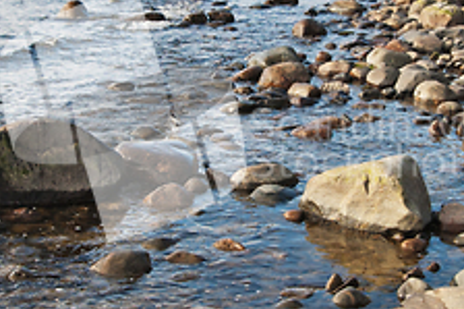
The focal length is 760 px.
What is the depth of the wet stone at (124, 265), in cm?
494.1
